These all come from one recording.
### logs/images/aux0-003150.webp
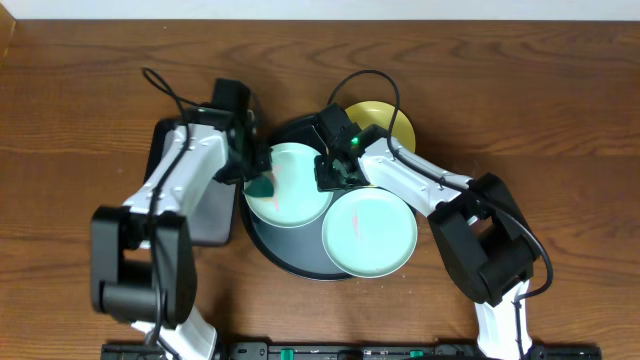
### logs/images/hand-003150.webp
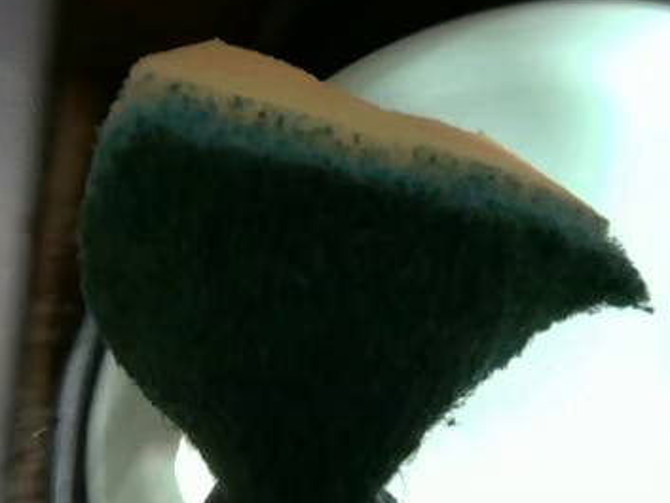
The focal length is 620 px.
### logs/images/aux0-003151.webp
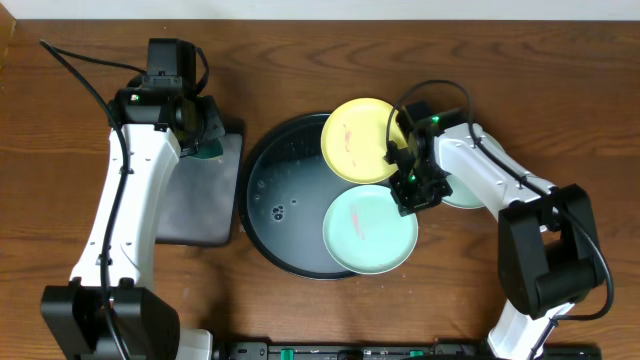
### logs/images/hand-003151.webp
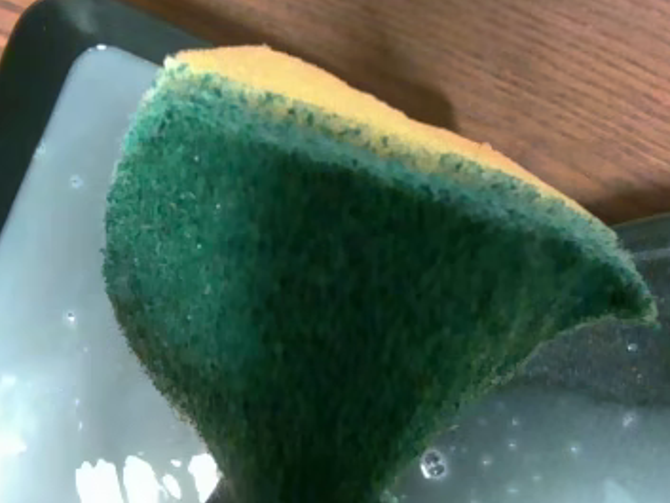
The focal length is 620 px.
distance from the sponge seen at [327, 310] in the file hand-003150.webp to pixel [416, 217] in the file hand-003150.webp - 13 mm.
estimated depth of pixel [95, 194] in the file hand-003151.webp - 267 mm.
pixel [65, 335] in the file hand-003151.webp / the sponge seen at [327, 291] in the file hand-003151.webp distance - 236 mm.
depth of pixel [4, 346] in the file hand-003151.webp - 263 mm.
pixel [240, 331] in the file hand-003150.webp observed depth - 64 mm.
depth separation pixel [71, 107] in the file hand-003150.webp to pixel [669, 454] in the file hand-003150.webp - 54 mm.
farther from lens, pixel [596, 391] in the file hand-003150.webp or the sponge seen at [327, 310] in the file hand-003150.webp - Pixel [596, 391] in the file hand-003150.webp.
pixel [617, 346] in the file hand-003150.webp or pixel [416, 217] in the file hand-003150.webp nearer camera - Pixel [416, 217] in the file hand-003150.webp.
